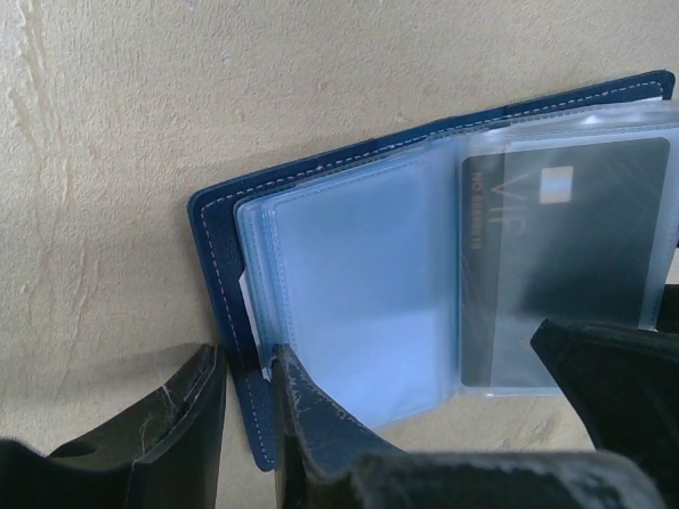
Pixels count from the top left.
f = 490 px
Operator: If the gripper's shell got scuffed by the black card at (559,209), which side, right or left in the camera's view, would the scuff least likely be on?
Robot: left
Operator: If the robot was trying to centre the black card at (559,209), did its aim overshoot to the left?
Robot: yes
